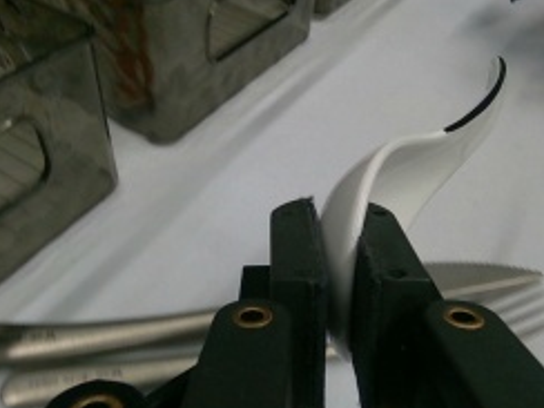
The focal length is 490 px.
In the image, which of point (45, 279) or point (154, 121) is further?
point (154, 121)

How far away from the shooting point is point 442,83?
31.1 cm

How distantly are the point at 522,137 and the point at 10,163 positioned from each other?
0.904ft

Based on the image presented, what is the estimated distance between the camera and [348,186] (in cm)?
10.7

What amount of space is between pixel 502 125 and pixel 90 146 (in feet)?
0.758

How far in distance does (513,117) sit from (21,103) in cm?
26.7

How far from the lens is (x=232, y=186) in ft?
0.762

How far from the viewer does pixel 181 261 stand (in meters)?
0.201

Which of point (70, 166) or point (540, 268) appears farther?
point (540, 268)

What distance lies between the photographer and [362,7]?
0.373 m

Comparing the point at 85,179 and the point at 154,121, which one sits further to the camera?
the point at 154,121

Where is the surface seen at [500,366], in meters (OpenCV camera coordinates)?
(0.028, 0.020, 0.058)

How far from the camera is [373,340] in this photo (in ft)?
0.254

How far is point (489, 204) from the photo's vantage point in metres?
0.241

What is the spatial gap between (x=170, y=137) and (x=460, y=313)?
197 mm

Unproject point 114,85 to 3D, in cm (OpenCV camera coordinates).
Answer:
(-7.5, -5.7, 23.4)

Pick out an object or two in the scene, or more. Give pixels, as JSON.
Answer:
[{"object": "spoon", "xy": [420, 161]}]

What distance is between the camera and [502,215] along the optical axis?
9.29 inches
